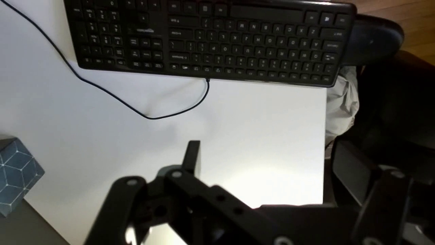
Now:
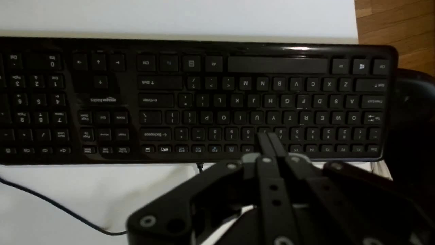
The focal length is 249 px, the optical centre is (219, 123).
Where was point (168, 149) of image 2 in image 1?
[187, 67]
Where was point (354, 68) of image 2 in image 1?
[321, 20]
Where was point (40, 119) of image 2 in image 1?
[106, 41]
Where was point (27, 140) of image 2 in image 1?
[98, 54]
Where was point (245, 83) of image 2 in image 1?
[241, 25]
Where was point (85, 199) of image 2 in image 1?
[133, 95]
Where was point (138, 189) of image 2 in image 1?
[166, 91]
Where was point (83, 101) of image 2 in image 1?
[132, 31]
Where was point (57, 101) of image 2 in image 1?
[116, 29]
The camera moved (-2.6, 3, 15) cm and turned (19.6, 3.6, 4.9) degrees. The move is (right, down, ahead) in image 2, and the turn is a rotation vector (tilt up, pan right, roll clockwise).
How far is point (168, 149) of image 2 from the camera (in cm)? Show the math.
In image 1: (187, 67)
Lens distortion: small
With the camera's turn undone = (187, 67) rotated by (-19.6, -3.6, -4.9) degrees = (170, 157)
Shift in y = 157 - 149 = 8 px, too small to triangulate
Depth by eye ≈ 28.3 cm
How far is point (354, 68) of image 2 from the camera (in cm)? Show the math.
In image 1: (321, 20)
Lens distortion: small
With the camera's turn undone = (321, 20) rotated by (-19.6, -3.6, -4.9) degrees = (291, 105)
Shift in x = 291 - 354 = -63 px
Pixels from centre = 291 - 219 = 72 px
Depth = (focal length · move right - pixels from centre · move ahead) / shift = (249 · (-2.6) - 72 · 15) / (-63) = (-647.4 - 1080) / (-63) = -1727.4 / (-63) = 27.4 cm
